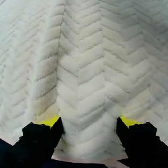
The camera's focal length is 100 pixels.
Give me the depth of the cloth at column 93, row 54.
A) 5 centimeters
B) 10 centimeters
B
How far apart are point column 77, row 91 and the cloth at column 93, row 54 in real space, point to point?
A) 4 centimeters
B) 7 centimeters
A
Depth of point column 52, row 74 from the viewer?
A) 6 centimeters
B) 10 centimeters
B
